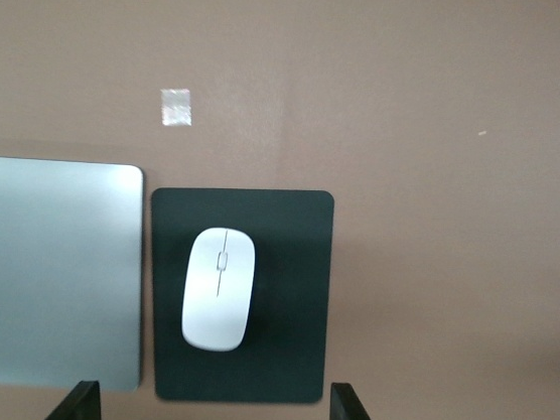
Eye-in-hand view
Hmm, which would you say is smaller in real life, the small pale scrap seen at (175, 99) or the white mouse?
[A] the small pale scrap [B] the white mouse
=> A
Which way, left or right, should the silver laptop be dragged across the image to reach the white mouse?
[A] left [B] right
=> B
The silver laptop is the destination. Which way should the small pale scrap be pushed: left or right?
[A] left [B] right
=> A
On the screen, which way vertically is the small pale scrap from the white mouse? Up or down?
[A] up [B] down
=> A
